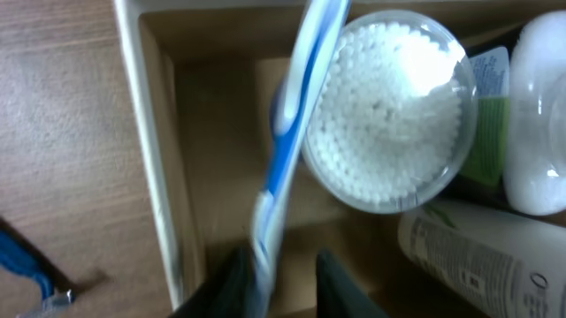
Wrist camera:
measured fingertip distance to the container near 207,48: 10 cm
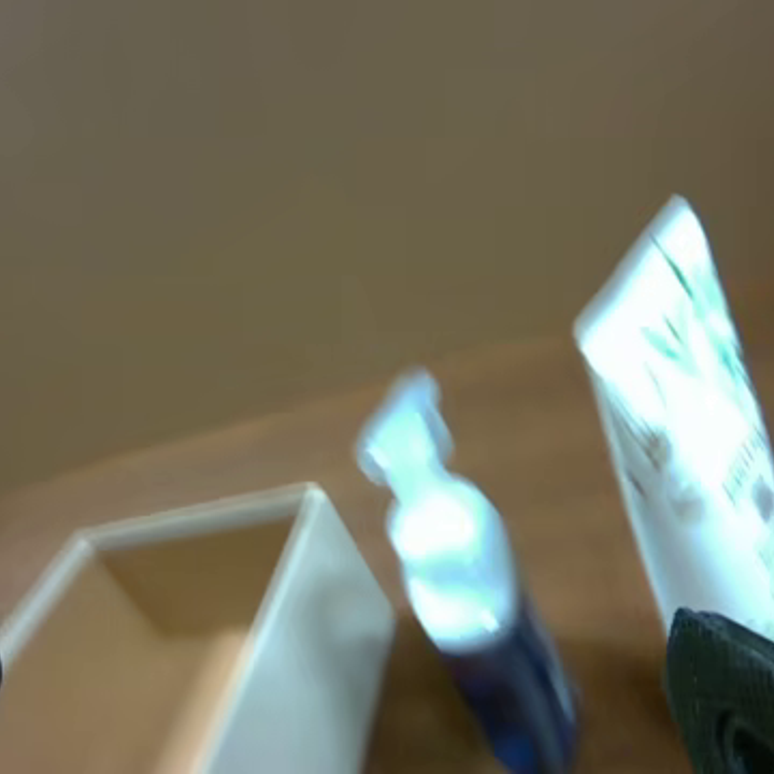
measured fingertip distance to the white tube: 13 cm
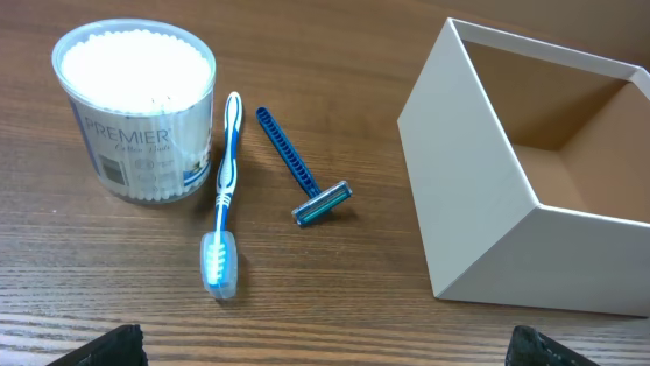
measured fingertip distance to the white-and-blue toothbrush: 13 cm
